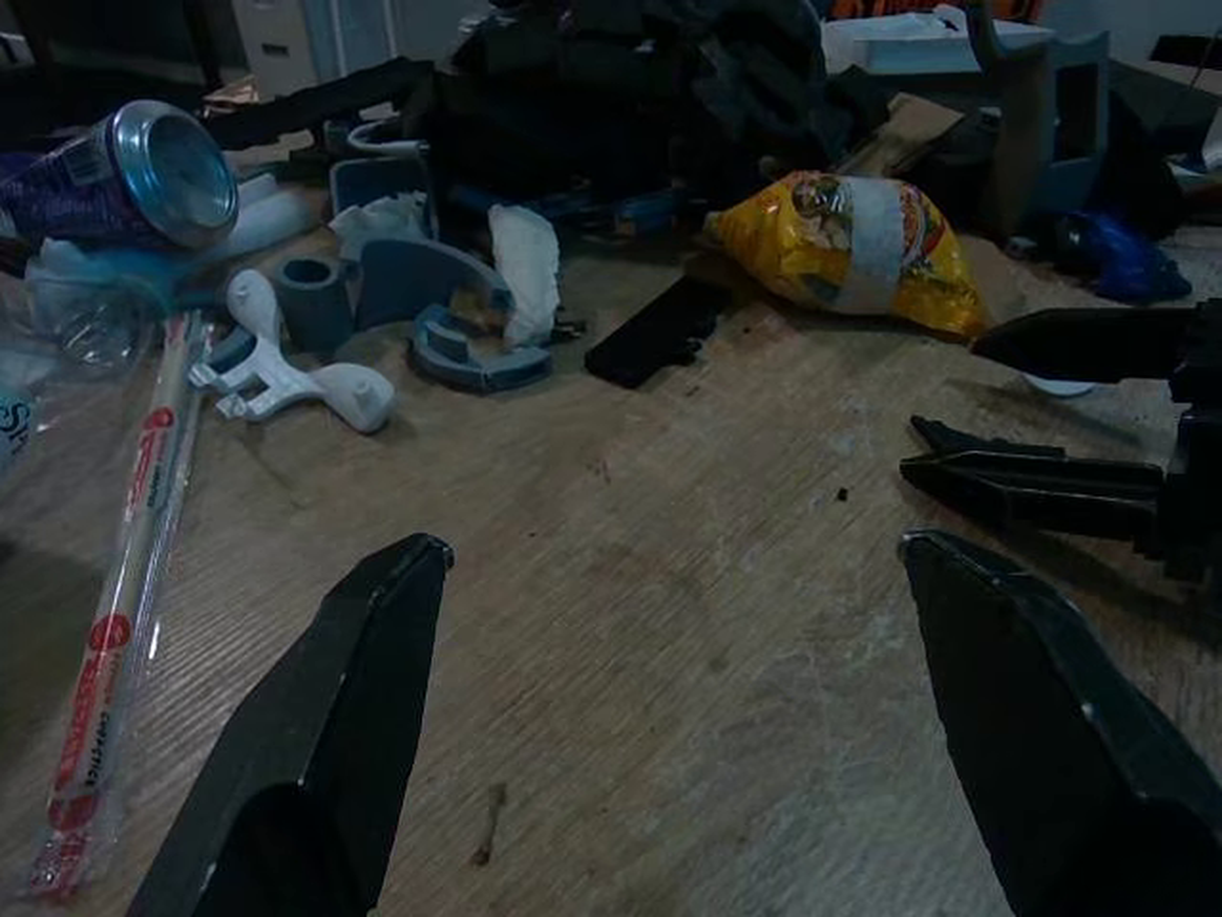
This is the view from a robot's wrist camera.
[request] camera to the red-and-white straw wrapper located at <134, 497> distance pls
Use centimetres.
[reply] The camera is 24.2 cm from the red-and-white straw wrapper located at <134, 497>.
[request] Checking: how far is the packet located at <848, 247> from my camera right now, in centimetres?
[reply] Estimated at 32.5 cm.
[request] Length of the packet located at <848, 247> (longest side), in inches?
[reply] It measures roughly 4.7 in.
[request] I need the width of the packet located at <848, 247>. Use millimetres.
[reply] Around 60 mm across.
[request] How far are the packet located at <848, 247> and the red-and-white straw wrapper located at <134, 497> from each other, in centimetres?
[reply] Somewhere around 27.8 cm.
